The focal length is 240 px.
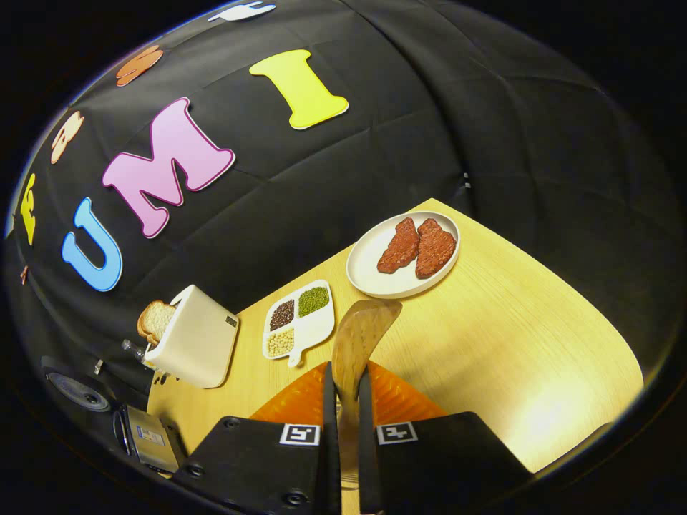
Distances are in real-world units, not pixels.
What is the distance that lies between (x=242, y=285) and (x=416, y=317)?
1.769ft

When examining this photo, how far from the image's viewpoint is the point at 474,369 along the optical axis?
0.180 meters

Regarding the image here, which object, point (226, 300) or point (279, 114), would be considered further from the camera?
point (226, 300)

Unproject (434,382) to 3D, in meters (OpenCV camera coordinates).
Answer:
(0.096, 0.148, 0.194)

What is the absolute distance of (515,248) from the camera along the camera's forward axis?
0.255m

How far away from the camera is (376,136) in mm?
533

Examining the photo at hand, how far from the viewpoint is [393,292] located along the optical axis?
0.304 m

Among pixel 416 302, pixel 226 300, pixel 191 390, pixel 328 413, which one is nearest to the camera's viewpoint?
pixel 328 413

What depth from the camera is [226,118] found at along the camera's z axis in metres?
0.410

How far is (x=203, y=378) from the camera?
0.335m

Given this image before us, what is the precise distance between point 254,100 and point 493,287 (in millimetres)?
654

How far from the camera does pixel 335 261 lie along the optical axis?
498mm

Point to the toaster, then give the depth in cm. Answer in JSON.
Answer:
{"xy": [195, 346], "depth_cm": 35.2}

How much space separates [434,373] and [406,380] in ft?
0.110

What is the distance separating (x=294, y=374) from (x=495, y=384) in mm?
282

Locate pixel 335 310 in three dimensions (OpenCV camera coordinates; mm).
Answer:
(-13, 101, 376)

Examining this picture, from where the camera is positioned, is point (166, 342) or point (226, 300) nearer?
point (166, 342)

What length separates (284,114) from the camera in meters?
0.448
